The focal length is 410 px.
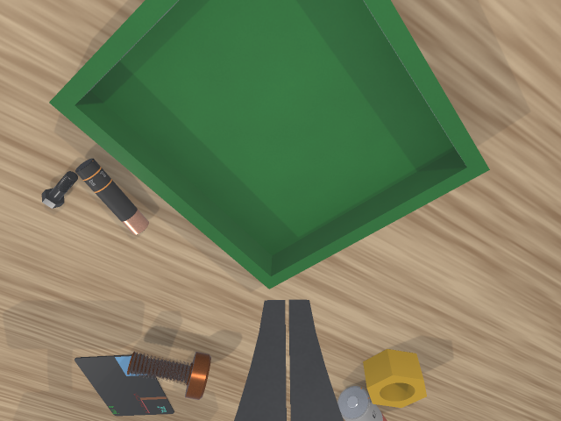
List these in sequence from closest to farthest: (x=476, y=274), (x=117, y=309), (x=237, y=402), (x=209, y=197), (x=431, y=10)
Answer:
(x=431, y=10) < (x=209, y=197) < (x=476, y=274) < (x=117, y=309) < (x=237, y=402)

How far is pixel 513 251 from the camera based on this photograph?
0.233 meters

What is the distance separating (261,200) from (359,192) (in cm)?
5.0

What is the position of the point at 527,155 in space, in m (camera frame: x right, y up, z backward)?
(0.118, 0.026, -0.197)

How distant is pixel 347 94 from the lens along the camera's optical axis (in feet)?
0.582

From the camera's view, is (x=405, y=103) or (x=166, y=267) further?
(x=166, y=267)

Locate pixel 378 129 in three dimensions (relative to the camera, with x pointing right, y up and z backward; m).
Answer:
(0.044, 0.037, -0.187)

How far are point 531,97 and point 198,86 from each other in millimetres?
144

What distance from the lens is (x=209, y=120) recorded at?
0.186 meters

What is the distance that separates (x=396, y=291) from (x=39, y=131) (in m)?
0.214

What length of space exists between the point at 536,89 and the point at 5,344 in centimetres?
36.3

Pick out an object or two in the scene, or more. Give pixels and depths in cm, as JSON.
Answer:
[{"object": "tray", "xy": [274, 122], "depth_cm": 18.6}, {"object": "nut", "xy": [394, 372], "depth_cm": 27.7}, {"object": "battery", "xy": [112, 196], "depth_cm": 20.5}, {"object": "bolt", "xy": [59, 190], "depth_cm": 20.6}, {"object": "card", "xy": [124, 387], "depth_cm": 32.8}]

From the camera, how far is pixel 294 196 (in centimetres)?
21.0

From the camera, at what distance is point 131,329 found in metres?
0.284

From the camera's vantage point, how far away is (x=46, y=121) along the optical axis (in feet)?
0.629

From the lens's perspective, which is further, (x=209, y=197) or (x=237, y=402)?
(x=237, y=402)

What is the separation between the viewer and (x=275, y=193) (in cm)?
20.9

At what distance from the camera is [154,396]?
0.335m
